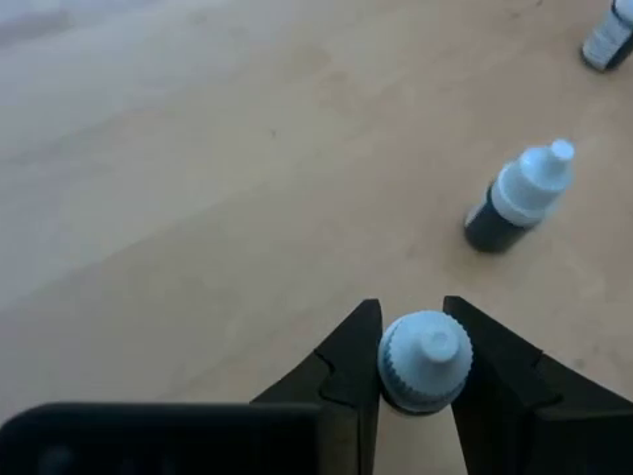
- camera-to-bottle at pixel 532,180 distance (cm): 11.0
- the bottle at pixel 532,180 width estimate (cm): 1.7
